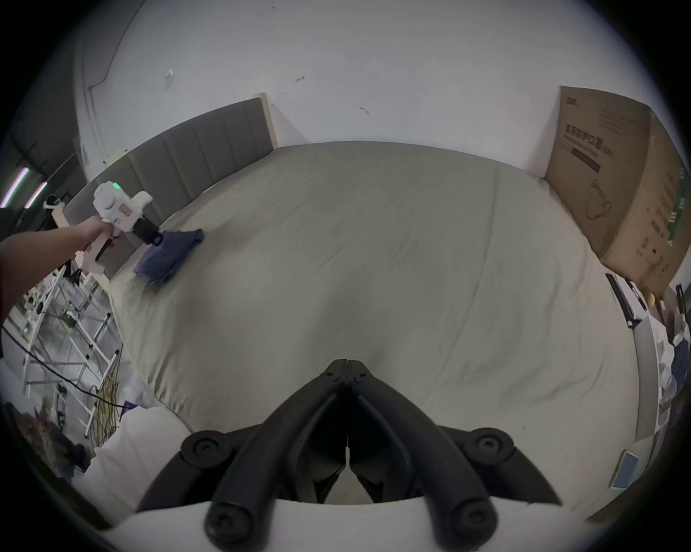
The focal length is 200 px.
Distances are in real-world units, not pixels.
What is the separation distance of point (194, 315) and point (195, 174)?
2.512 ft

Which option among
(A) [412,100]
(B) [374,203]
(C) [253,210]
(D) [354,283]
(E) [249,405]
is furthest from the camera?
(A) [412,100]

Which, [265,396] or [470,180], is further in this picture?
[470,180]

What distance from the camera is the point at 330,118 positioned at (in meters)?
0.862

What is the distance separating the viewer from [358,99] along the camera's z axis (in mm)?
740

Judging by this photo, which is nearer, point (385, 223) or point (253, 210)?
point (385, 223)

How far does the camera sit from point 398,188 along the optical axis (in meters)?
0.476

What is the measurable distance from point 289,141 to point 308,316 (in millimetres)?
1210

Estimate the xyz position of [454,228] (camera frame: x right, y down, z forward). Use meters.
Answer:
(0.210, -0.093, 0.353)

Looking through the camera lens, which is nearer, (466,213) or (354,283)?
(354,283)

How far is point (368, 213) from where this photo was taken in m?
0.410

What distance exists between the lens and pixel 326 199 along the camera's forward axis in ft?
1.543

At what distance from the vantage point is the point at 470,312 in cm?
23.9

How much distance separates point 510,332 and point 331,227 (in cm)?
35.0

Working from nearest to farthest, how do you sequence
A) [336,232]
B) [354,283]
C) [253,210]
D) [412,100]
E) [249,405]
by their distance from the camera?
[249,405]
[354,283]
[336,232]
[253,210]
[412,100]

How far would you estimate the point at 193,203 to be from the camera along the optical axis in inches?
26.52

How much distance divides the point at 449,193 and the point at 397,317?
38.0 centimetres

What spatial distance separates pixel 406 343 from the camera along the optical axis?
0.225 metres

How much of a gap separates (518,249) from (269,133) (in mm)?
1316

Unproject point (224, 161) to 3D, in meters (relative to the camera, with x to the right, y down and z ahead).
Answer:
(-0.589, -0.562, 0.784)

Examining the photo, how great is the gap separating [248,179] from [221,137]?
34.8 centimetres

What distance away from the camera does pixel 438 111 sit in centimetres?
64.6

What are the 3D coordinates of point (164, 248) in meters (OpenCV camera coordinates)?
(-0.413, -0.063, 0.347)
